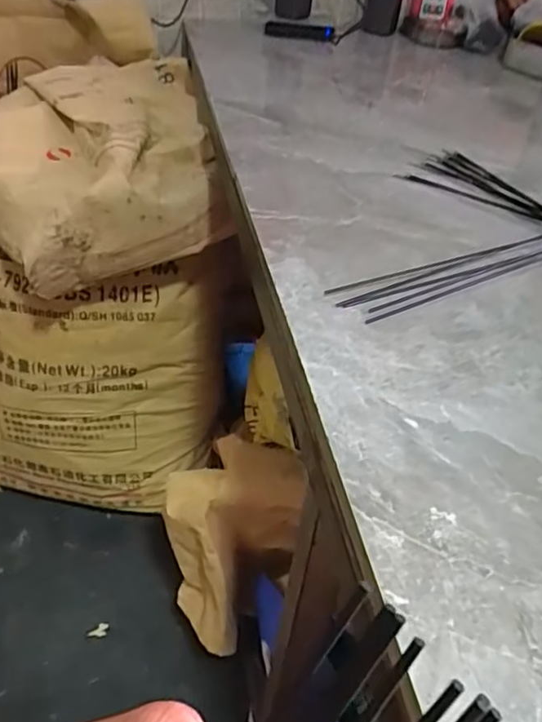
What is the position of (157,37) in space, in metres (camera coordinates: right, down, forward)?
(-0.230, -0.658, 1.256)

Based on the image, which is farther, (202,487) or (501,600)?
(202,487)

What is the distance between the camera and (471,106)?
120.9cm

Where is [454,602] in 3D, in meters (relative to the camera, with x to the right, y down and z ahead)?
(0.096, 0.127, 0.324)

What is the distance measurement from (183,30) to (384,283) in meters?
0.886

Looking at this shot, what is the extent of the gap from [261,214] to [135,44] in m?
0.838

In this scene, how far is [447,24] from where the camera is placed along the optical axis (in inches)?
48.44

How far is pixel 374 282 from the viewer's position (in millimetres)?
547

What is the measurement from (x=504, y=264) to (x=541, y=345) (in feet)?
0.384

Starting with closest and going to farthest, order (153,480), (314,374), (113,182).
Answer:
(314,374), (113,182), (153,480)

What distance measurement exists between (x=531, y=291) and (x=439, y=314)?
0.366 ft

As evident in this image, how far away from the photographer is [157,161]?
36.85 inches

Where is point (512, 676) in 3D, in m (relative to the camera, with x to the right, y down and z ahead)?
(0.116, 0.152, 0.298)

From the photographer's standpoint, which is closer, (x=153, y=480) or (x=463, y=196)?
(x=463, y=196)

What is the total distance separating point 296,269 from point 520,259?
8.99 inches

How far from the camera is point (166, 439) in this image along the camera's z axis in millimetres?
1197

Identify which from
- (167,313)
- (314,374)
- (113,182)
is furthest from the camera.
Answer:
(167,313)

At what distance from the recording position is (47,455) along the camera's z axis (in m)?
1.154

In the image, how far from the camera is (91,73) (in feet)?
3.542

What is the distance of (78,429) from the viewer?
44.59 inches

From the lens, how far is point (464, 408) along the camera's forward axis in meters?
0.444

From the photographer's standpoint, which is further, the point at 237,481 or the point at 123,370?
the point at 123,370

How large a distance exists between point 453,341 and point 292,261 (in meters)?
0.165
